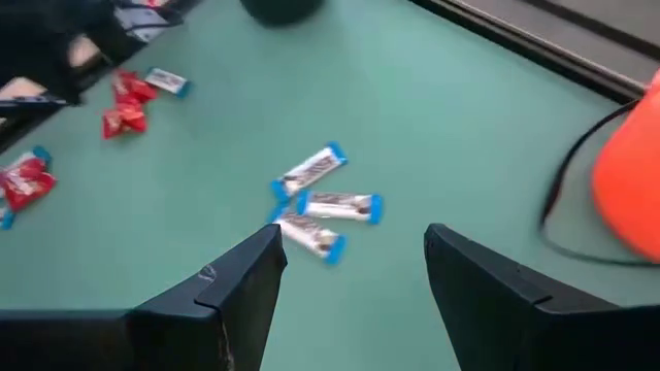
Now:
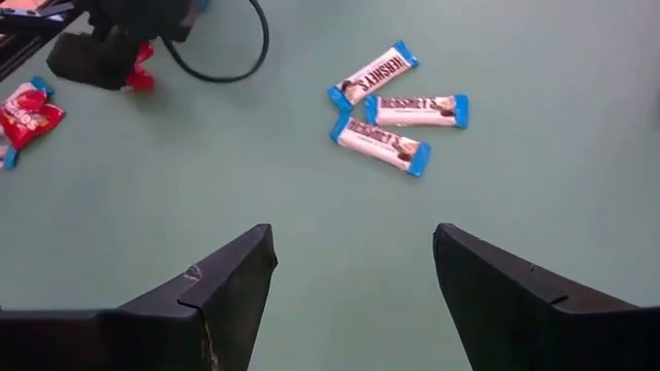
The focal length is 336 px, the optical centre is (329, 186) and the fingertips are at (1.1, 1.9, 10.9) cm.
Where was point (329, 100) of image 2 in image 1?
[270, 192]
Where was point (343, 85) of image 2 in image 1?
[284, 179]
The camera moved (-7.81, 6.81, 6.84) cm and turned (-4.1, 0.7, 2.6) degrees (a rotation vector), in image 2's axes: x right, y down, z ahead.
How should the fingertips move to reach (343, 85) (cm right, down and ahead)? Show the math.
In image 1: (284, 179)
Lens distortion: small
Corrected for the turn = (284, 179) rotated by (4.1, -0.7, -2.6) degrees = (279, 157)
Disparity in y = 157 - 85 = 72 px
Pixels from centre = 157 - 186 = -29 px
Depth = (focal length * move down - pixels from centre * move ahead) / disparity = (336 * 6.81 - (-29) * 6.84) / 72 = (2288.16 - (-198.36)) / 72 = 2486.52 / 72 = 34.5 cm
Right of the camera = (x - centre x) * depth / focal length = (343 - 329) * 34.5 / 336 = 1.4 cm
Down from the camera = (y - centre y) * depth / focal length = (85 - 186) * 34.5 / 336 = -10.4 cm
Offset = (right, down, depth) - fingertips = (1.4, -10.4, 34.5) - (1.1, 1.9, 10.9) = (0.3, -12.3, 23.6) cm
Between the fingers? no
